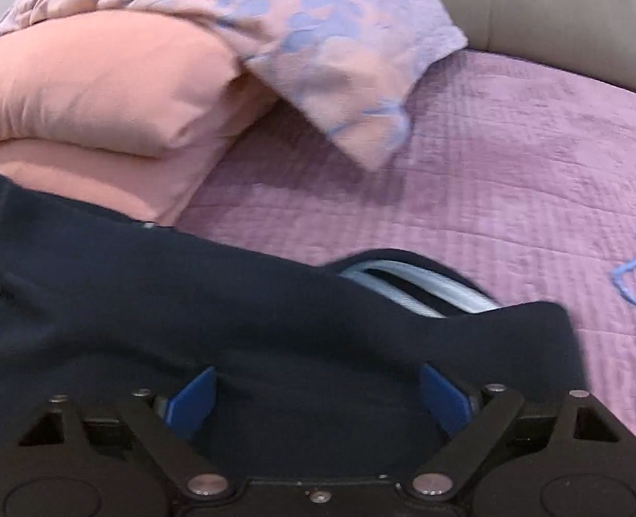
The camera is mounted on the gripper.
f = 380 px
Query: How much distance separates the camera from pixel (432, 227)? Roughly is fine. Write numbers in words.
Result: twenty-five centimetres
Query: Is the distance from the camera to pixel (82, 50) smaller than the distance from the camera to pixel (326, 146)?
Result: yep
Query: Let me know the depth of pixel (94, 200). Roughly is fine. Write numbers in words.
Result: twenty-four centimetres
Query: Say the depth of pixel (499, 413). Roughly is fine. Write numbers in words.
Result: seven centimetres
